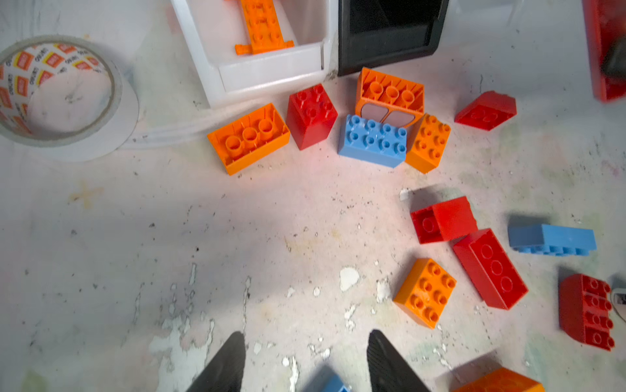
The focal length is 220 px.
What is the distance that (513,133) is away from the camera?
273 mm

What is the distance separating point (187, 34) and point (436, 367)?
12.75 inches

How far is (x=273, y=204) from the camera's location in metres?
0.202

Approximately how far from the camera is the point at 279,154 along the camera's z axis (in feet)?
0.700

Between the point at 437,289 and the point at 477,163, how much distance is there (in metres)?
0.155

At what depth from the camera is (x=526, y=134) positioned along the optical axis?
0.277 m

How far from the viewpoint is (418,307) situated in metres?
0.185

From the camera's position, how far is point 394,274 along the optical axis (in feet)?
0.686

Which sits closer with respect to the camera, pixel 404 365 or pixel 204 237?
pixel 404 365

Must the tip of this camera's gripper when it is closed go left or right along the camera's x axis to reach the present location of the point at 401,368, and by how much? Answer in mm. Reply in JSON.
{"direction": "right", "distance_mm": 30}

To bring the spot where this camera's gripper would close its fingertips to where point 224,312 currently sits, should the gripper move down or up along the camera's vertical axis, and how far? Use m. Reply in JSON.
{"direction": "down", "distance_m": 0.026}

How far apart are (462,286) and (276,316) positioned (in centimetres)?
18.7

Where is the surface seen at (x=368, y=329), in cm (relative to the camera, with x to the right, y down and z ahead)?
(5.6, 9.9, 19.5)

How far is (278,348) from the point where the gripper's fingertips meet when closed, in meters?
0.102

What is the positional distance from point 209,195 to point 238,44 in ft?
0.486

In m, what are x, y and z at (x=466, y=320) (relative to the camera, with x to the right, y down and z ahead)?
(0.157, 0.101, 0.214)

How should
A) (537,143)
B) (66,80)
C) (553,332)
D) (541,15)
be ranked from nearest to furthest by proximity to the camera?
(66,80) → (553,332) → (537,143) → (541,15)

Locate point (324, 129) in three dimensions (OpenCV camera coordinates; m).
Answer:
(0.017, -0.069, 0.201)

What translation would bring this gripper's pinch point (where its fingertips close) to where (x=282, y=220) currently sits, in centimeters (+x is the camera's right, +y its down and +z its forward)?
(-2.1, -4.1, 10.5)

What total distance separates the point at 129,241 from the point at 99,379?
3.60 inches

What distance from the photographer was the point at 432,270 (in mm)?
193

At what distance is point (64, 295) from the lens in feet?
0.526

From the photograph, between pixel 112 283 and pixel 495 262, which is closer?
pixel 112 283

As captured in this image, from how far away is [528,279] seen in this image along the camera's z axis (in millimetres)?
236

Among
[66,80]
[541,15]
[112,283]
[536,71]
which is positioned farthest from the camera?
[541,15]

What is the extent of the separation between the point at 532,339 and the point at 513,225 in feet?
0.361
